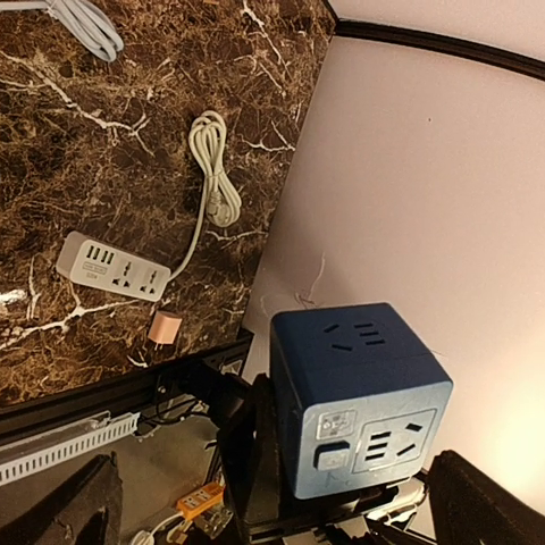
Measured across, the white power strip at (92, 263) comes to 1.9 inches.
Of the dark blue socket cube and the white power strip at (92, 263), the one with the larger depth is the white power strip.
